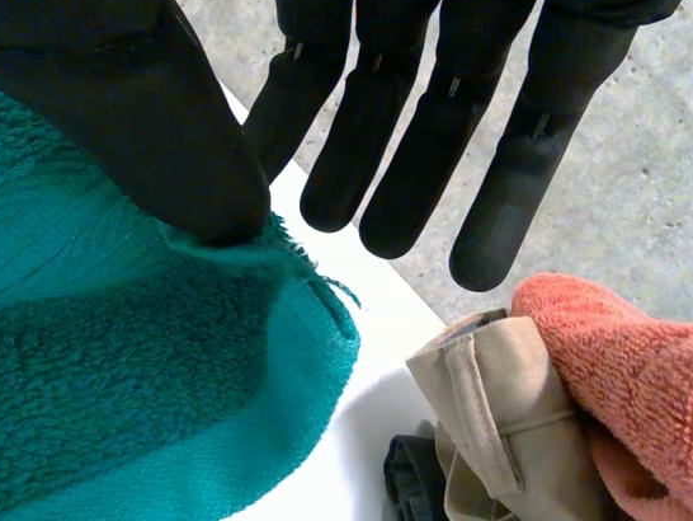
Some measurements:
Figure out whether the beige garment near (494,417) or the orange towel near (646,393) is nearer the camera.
the orange towel

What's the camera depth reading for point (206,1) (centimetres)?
52.7 cm

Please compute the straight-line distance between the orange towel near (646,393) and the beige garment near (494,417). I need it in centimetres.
5.6 cm

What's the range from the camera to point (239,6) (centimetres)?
52.1 cm

